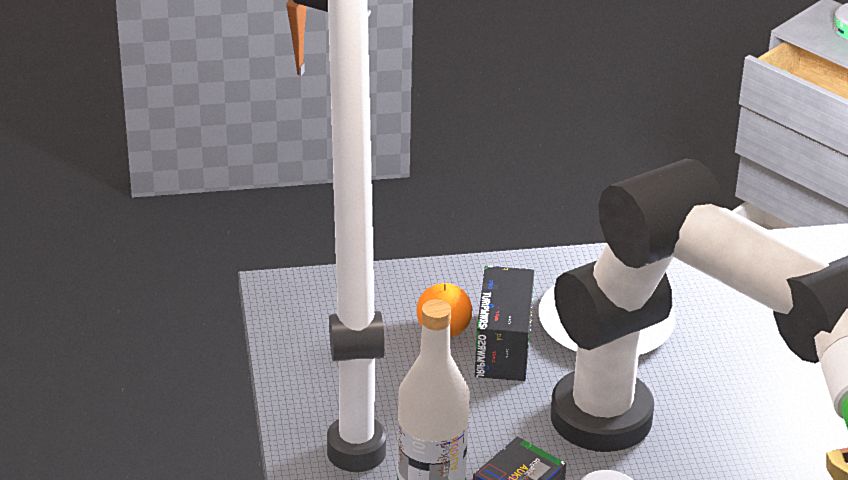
[request] Tell me the distance from the viewpoint to the bottle near (433, 406). (Unit: metres) No need to be exact.
[reply] 2.1 meters
[request] Tell me the distance from the viewpoint to the spot at (711, 387). (Unit: metres) No need to be exact.
[reply] 2.5 meters
[request] Tell me the distance from the viewpoint to the spot at (758, 290). (Unit: metres) No need to be exact.
[reply] 2.1 meters
